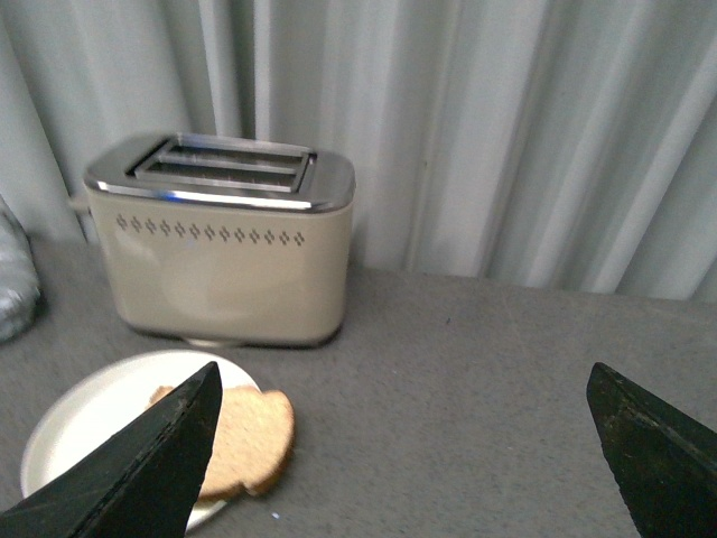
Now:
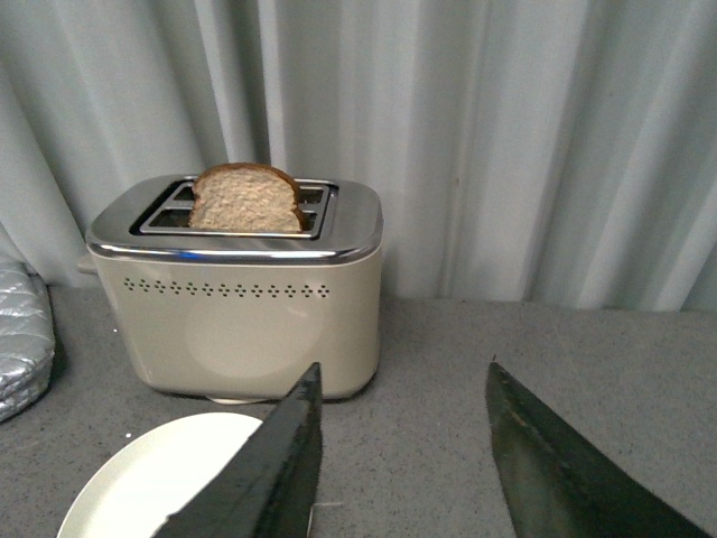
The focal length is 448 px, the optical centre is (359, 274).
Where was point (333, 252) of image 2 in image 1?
[309, 204]
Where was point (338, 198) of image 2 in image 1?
[317, 163]
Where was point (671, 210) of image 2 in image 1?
[610, 202]
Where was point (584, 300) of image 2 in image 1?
[532, 280]
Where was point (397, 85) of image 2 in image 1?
[375, 69]
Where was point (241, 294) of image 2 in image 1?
[224, 237]
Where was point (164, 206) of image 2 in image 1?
[155, 156]
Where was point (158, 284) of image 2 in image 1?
[148, 222]
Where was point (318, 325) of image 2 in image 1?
[292, 272]
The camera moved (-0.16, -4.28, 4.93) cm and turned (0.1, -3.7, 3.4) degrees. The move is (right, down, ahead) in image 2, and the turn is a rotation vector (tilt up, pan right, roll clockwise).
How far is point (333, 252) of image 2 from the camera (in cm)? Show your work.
Match in image 1: (309, 204)
Lens distortion: small
Without the rotation = (309, 204) rotated by (-0.1, 3.7, -3.4) degrees = (334, 207)
Parallax in y = 207 − 252 = -45 px
Pixels from centre = 207 − 274 = -67 px
Depth = (focal length × move down − pixels from centre × move ahead) / parallax = (448 × (-4.28) − (-67) × 4.93) / (-45) = (-1917.44 − (-330.31)) / (-45) = -1587.13 / (-45) = 35.3 cm
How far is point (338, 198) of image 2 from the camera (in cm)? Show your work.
Match in image 1: (317, 163)
Lens distortion: small
Without the rotation = (317, 163) rotated by (-0.1, 3.7, -3.4) degrees = (340, 166)
Parallax in y = 166 − 198 = -32 px
Pixels from centre = 166 − 274 = -108 px
Depth = (focal length × move down − pixels from centre × move ahead) / parallax = (448 × (-4.28) − (-108) × 4.93) / (-32) = (-1917.44 − (-532.44)) / (-32) = -1385 / (-32) = 43.3 cm
